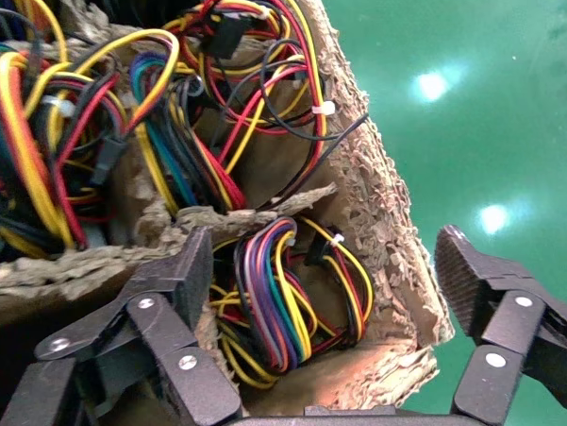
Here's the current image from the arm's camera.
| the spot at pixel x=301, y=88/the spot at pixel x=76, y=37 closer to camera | The spot at pixel x=76, y=37 |
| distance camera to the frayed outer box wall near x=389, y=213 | 204 millimeters |
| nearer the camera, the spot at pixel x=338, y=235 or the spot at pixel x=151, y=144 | The spot at pixel x=151, y=144 |
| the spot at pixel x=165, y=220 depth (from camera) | 181 millimeters |
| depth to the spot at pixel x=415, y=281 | 198 millimeters |
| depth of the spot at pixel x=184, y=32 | 197 millimeters |
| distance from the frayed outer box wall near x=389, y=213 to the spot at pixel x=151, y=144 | 117 millimeters |
